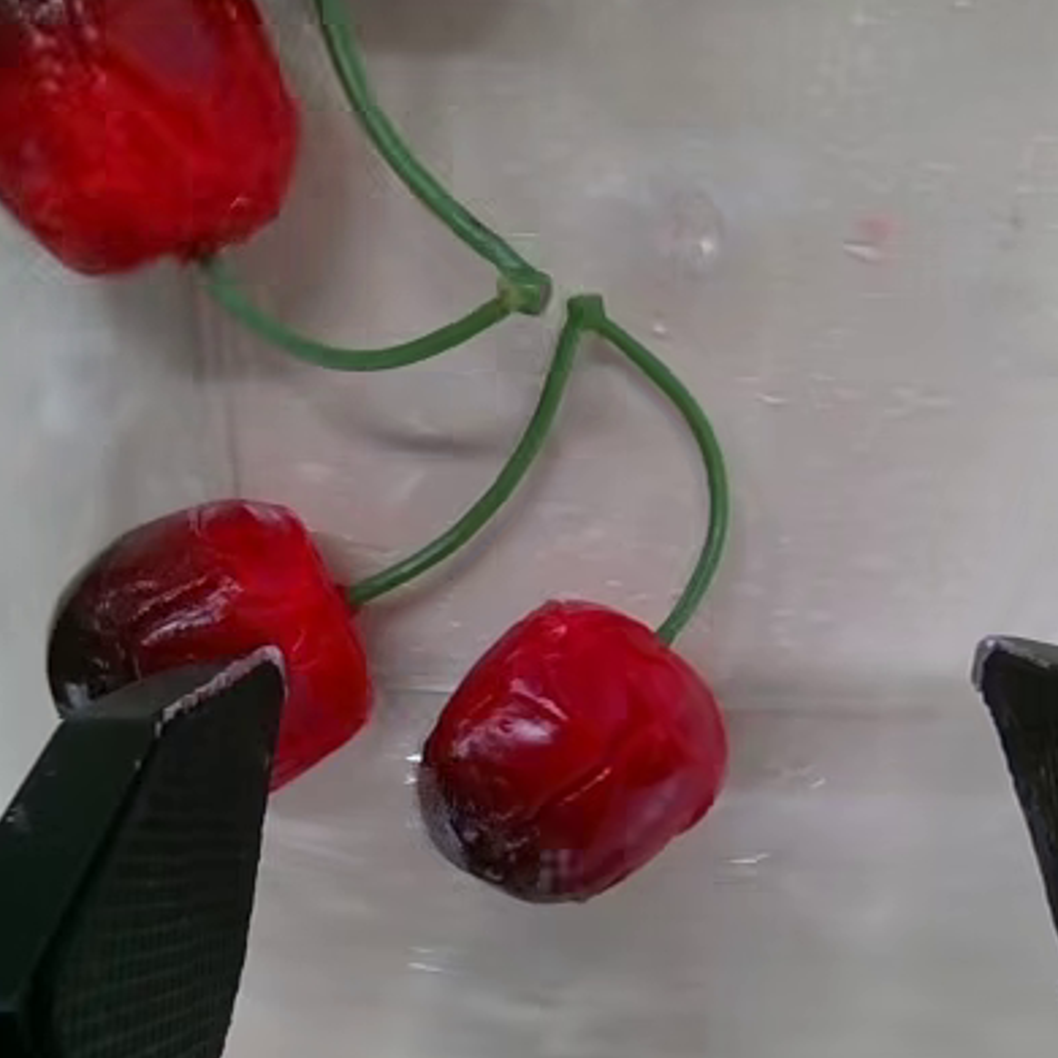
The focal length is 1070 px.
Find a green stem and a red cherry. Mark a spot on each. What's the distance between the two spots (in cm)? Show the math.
Green stem: at (524, 283), depth ≈ 11.0 cm
Red cherry: at (579, 744), depth ≈ 9.9 cm
Difference across the image ≈ 4.6 cm
Depth difference = 11.0 − 9.9 = 1.1 cm
Total distance = √(difference across the image² + depth difference²) = √(4.6² + 1.1²) = 4.7 cm
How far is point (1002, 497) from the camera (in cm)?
11.3
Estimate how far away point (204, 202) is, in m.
0.095
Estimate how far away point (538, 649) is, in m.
0.101
